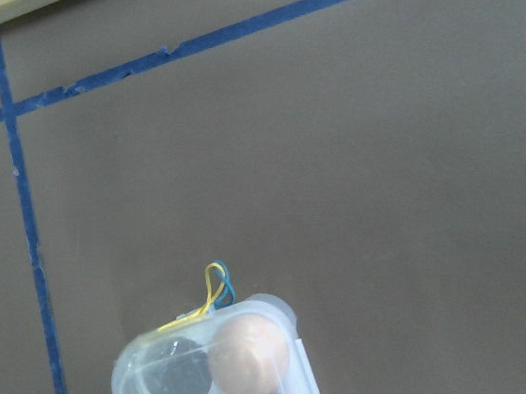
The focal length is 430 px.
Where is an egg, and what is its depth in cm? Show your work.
Position in the image: (248, 357)
Edge pixels: (209, 356), (288, 356)
Apparent size = 288 - 209 = 79 px
True size ≈ 4.3 cm
Depth = focal length · true size / apparent size = 430 · 4.3 / 79 = 23.4 cm
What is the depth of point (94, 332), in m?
0.298
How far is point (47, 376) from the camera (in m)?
0.306
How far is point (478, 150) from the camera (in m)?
0.247
